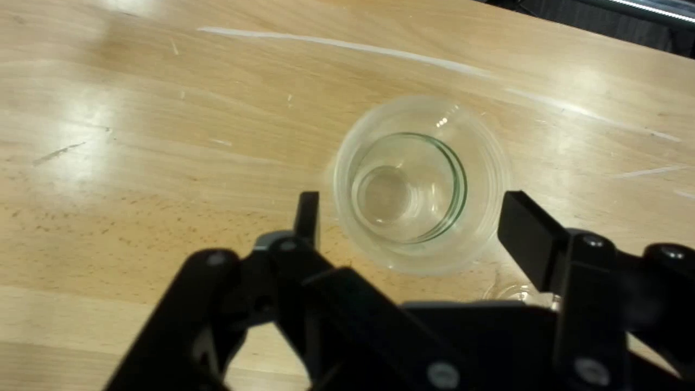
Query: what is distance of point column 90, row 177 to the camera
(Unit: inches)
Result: Approximately 11.7 inches.
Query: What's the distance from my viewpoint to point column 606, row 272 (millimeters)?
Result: The depth is 97 millimeters.
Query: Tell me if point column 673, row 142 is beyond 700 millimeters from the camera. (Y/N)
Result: N
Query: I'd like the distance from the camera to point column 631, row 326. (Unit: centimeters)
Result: Around 11.8 centimeters.
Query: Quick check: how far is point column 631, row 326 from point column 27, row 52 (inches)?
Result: It comes to 15.0 inches.
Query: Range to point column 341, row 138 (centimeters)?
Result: Looks like 31.9 centimeters.
